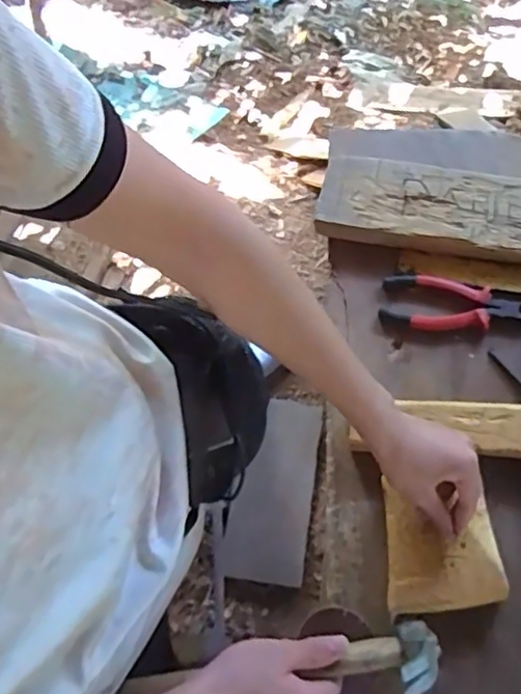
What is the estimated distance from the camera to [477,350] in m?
0.723

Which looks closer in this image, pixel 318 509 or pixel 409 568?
pixel 409 568

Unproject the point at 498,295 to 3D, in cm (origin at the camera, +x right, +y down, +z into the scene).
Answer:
(29.3, -6.4, 72.8)

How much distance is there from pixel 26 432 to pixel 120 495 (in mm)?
109

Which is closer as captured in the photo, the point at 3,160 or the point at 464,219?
the point at 3,160

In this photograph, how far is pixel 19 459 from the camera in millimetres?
381

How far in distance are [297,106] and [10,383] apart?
2406 mm

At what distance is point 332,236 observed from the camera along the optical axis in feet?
2.604

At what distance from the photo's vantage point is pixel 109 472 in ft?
1.500

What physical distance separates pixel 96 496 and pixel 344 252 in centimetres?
46.2

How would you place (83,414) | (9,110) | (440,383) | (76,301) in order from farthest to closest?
(440,383) > (76,301) > (83,414) > (9,110)

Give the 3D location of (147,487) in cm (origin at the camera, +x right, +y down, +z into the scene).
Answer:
(-7.7, 9.9, 49.3)

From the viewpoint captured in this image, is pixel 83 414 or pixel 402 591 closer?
pixel 83 414

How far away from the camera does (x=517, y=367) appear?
70.9 centimetres

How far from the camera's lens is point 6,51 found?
30.1 centimetres

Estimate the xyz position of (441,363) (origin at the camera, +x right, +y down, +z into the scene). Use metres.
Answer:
(0.218, 0.018, 0.727)

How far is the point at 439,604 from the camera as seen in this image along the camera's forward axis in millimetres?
613

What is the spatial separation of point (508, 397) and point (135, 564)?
43.3 cm

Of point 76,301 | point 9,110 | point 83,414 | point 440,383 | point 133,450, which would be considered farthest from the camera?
point 440,383

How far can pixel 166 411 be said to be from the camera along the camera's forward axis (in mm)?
531

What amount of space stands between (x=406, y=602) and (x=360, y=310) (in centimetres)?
32.2

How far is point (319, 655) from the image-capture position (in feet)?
1.872

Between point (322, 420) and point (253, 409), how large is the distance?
0.910 metres
